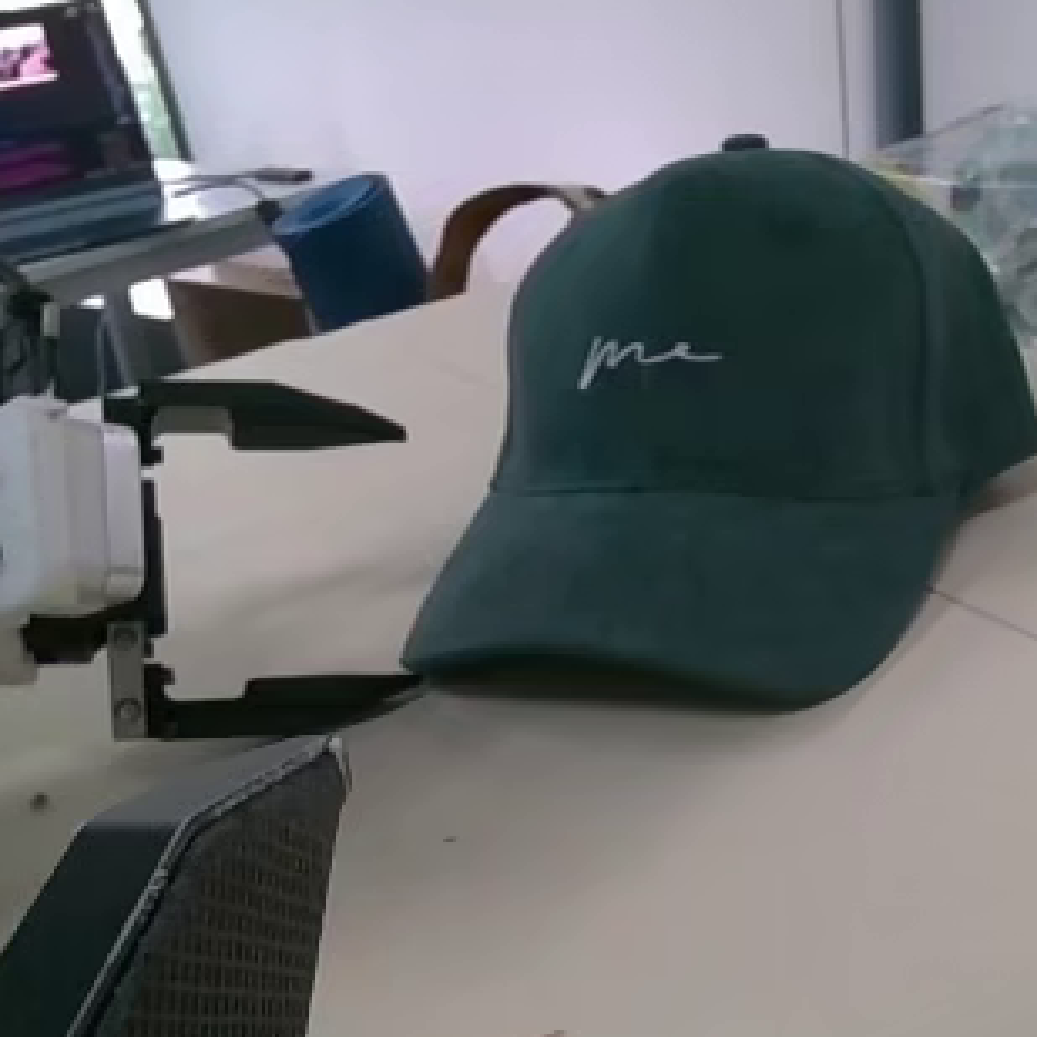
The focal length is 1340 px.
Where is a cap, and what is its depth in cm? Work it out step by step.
Location: (770, 377)
Edge pixels: (512, 379), (960, 520)
Size in pixels = √((960 - 512)² + (520 - 379)²) = 470 px
True size ≈ 16.4 cm
Depth = focal length · true size / size in pixels = 1340 · 16.4 / 470 = 46.8 cm
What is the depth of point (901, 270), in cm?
44.0
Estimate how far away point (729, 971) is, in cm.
28.6
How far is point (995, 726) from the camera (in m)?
0.362
